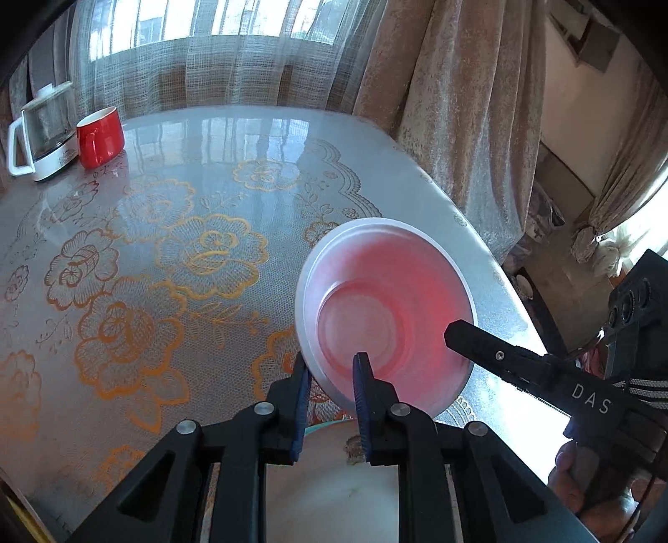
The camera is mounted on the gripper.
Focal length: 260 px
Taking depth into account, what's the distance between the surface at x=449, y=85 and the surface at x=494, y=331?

697 mm.

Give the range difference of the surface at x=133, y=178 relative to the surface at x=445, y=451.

190 mm.

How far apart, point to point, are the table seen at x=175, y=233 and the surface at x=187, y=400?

166 mm.

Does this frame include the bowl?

Yes.

